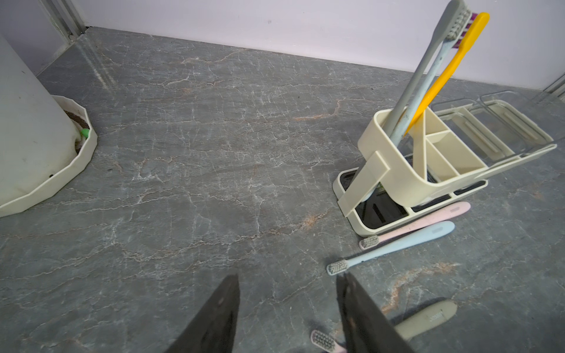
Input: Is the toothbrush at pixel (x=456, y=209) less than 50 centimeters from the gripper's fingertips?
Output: Yes
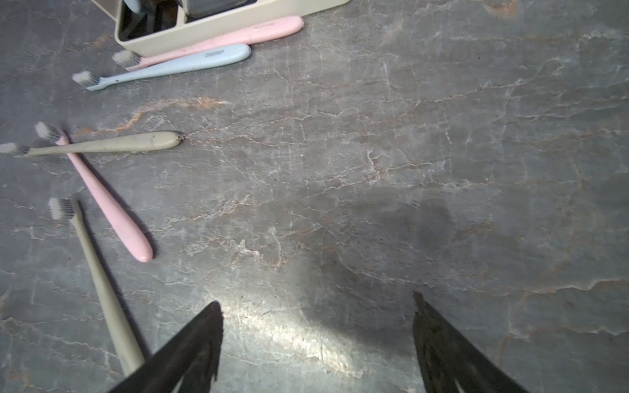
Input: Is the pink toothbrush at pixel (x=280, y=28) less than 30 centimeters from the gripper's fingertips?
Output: Yes
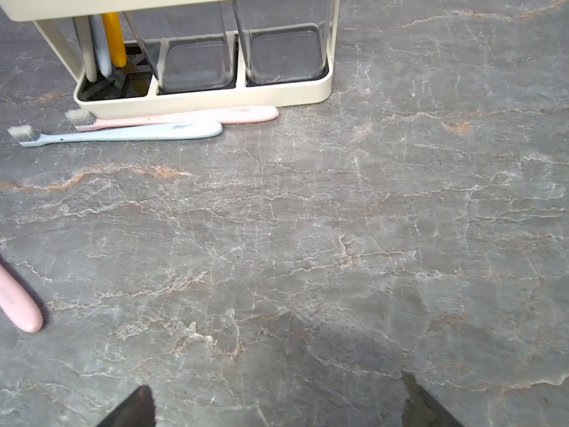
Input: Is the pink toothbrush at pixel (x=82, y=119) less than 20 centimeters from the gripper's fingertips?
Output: No
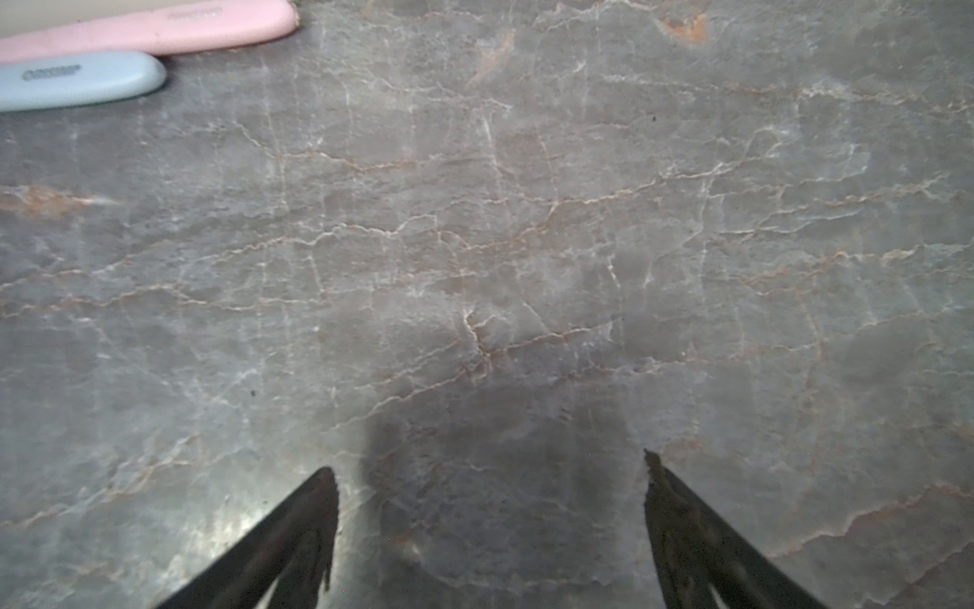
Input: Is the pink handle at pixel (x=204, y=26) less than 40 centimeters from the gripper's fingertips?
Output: Yes
